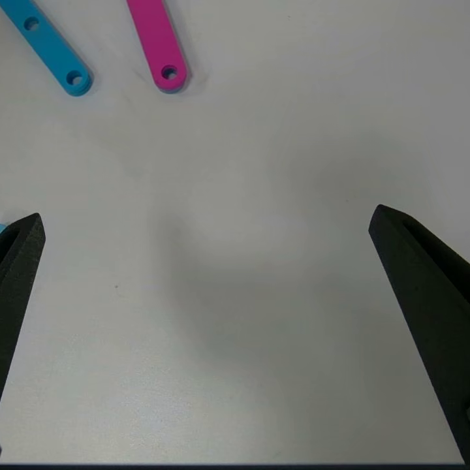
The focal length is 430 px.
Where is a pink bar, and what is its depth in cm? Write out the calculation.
Location: (155, 31)
Edges: (143, 48), (176, 37)
Size in the image = sqrt((176 - 143)^2 + (48 - 37)^2) = 35 px
Actual size: about 2.0 cm
Distance = focal length * actual size / size in the image = 430 * 2.0 / 35 = 24.6 cm
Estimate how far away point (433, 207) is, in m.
0.219
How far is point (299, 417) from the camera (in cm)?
20.7
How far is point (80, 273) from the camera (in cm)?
23.6
